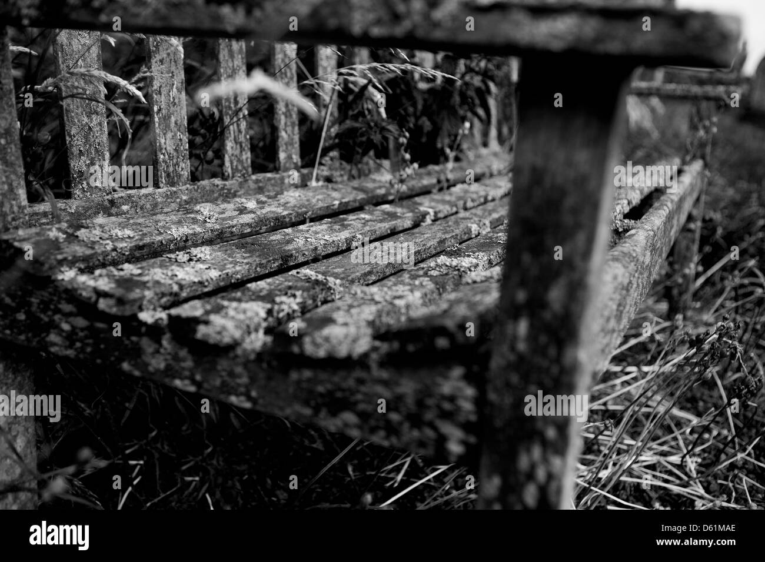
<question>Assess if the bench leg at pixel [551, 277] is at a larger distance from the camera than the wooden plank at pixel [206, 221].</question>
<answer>No</answer>
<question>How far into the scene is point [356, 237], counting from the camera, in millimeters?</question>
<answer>1393 mm</answer>
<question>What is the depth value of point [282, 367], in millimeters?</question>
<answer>1031 mm</answer>
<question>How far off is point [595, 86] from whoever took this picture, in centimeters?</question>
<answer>86.0 cm</answer>
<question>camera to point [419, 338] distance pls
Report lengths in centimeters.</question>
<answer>97.3 cm</answer>
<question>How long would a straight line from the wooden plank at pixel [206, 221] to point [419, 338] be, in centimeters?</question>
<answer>49.5 cm</answer>
